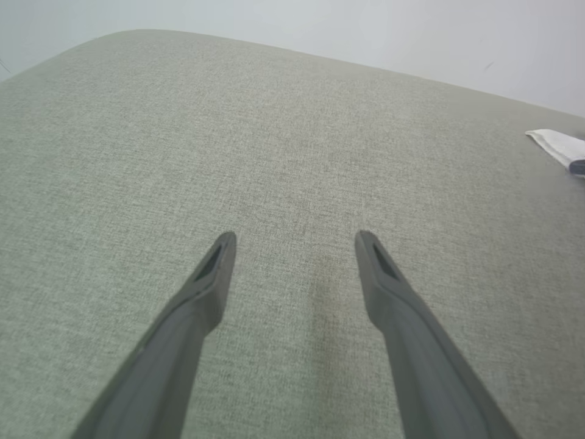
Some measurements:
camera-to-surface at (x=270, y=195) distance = 18.1 cm
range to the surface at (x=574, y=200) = 21.5 cm
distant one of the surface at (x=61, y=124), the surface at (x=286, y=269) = the surface at (x=61, y=124)
